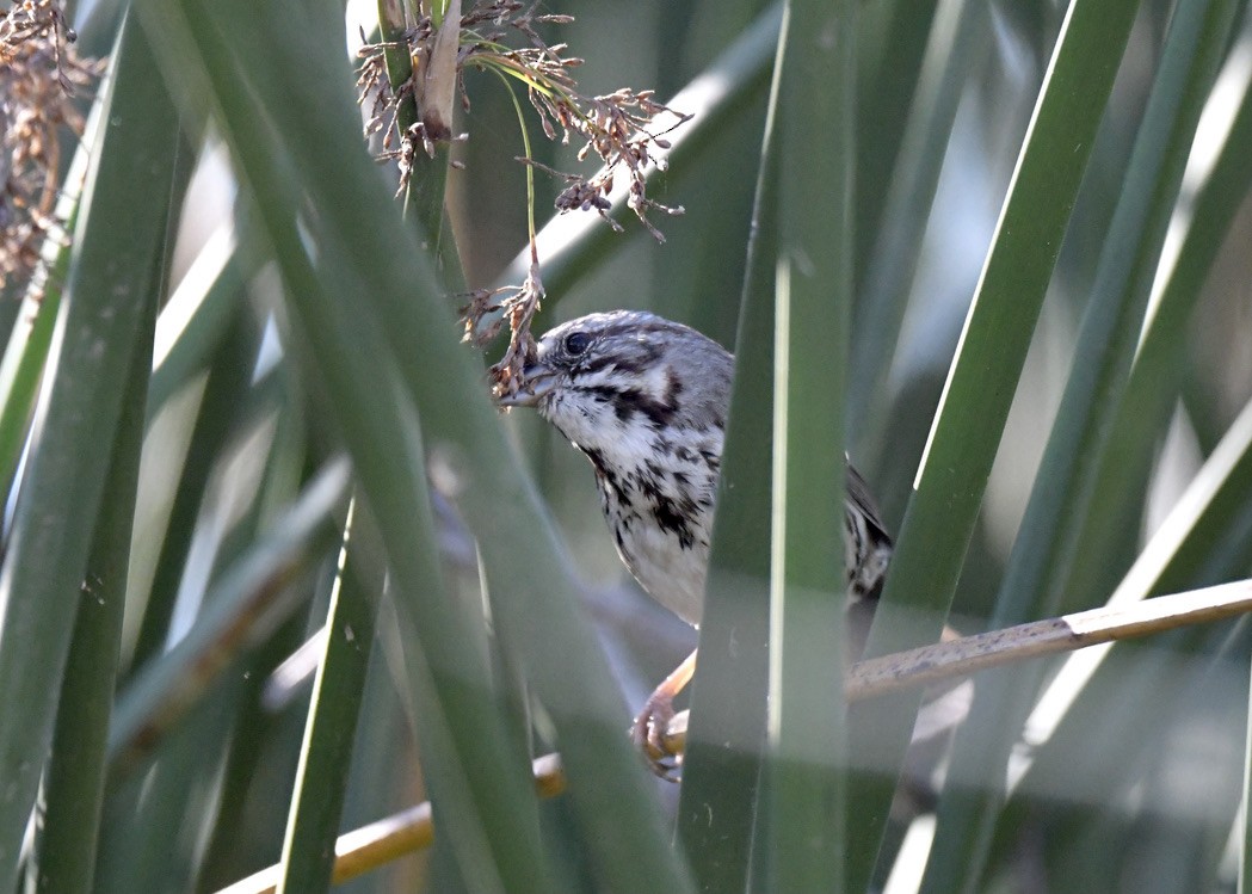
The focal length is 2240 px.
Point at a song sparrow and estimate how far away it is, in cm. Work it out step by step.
Location: (665, 464)
Endpoints: (583, 318), (852, 648)
Apparent size = sqrt((852 - 583)^2 + (648 - 318)^2) = 426 px
Real size ≈ 7.3 cm
Distance from the camera = focal length * real size / apparent size = 2240 * 7.3 / 426 = 38.4 cm
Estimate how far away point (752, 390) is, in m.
0.246
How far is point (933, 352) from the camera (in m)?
0.387
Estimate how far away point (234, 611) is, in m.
0.343
